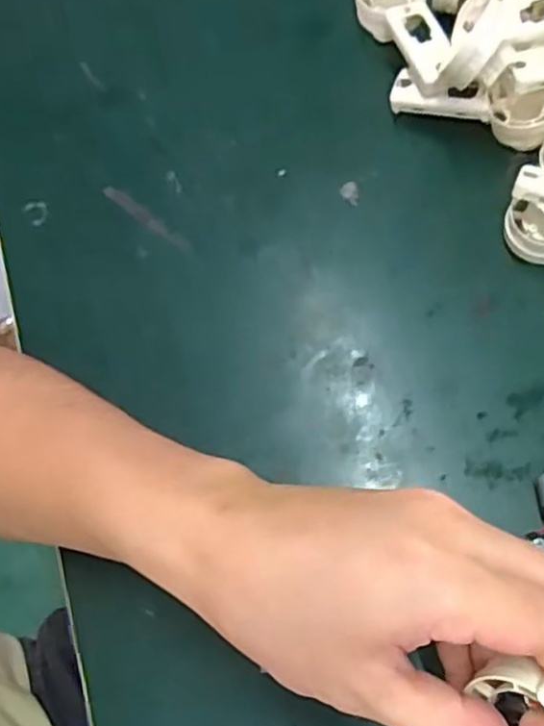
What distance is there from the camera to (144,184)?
16.78 inches

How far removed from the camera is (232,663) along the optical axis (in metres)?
0.295

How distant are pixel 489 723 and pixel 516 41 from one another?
34.1 centimetres

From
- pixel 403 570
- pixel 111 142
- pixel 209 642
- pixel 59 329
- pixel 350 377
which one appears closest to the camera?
pixel 403 570

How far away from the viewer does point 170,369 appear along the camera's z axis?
368 mm

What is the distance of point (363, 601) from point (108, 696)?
0.585ft

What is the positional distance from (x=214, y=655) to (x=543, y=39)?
356mm

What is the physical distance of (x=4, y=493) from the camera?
277mm

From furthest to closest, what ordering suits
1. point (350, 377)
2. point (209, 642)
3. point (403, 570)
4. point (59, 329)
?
1. point (59, 329)
2. point (350, 377)
3. point (209, 642)
4. point (403, 570)

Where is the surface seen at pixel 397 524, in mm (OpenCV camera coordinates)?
(36, 47, 188)

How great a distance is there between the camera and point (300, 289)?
14.99 inches

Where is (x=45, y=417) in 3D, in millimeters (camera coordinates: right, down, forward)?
(-85, 24, 276)

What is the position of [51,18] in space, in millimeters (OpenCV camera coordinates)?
(-128, -200, 490)

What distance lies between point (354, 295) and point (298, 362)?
0.048m

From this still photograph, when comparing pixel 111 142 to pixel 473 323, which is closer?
pixel 473 323

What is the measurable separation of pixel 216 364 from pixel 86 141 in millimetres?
166

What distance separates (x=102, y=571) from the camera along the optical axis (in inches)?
12.57

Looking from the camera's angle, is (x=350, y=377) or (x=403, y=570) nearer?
(x=403, y=570)

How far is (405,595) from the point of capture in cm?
17.3

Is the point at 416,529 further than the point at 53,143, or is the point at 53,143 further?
the point at 53,143

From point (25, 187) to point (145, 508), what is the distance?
265 mm

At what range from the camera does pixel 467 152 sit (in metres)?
0.393

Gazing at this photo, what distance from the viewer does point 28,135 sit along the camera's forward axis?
0.452 meters
